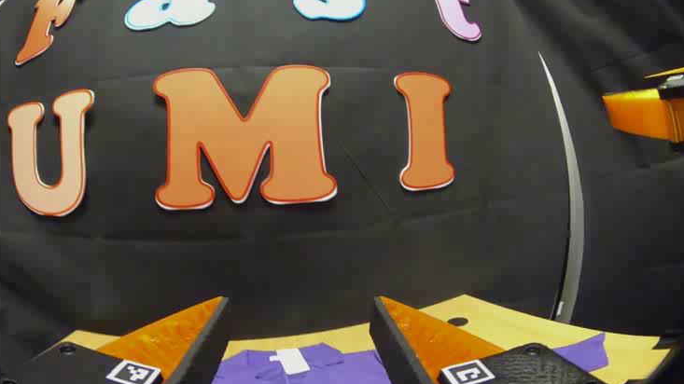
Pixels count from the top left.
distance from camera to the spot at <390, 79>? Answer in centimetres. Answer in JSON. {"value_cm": 68.6}
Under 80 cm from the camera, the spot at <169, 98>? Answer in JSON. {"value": true}
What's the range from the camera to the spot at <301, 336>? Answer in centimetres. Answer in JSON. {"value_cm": 68.9}
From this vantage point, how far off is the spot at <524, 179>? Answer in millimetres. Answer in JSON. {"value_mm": 828}
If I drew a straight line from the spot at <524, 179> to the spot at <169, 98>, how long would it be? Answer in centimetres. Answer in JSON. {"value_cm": 101.6}
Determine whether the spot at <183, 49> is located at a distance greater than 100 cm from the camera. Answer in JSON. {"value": false}
